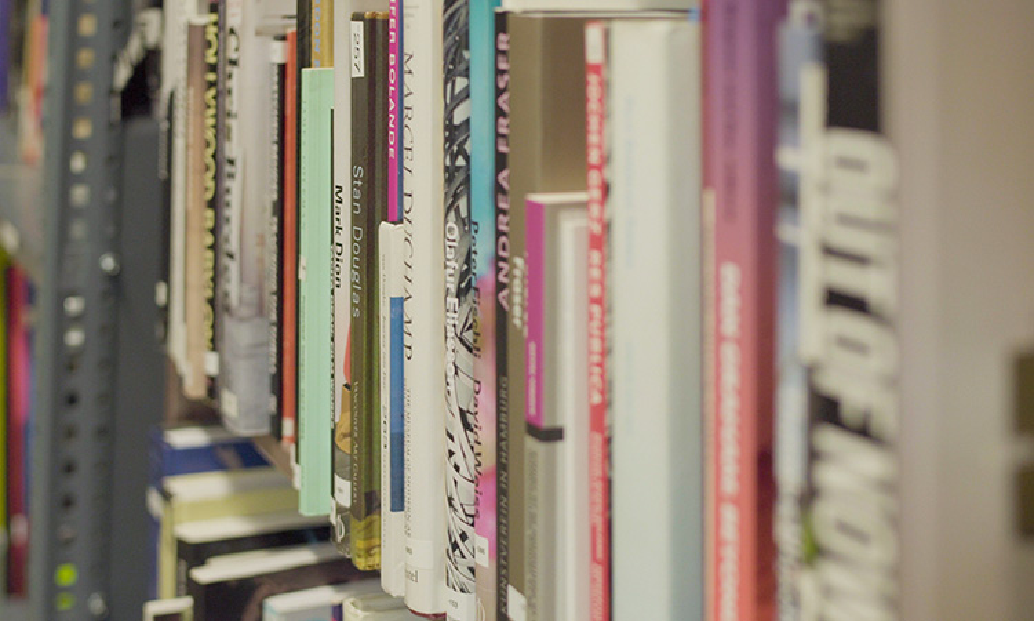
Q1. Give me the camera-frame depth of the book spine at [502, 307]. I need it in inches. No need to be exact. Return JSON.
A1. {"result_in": 27}

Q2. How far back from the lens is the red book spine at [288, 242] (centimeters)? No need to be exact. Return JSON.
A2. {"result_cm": 95}

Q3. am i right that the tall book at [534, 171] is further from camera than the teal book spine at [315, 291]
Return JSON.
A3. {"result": false}

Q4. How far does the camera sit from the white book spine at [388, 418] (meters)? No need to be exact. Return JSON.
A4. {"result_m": 0.79}

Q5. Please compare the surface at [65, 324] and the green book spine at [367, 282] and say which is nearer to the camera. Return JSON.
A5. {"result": "green book spine at [367, 282]"}

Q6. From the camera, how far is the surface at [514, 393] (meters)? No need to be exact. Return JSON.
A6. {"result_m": 0.67}

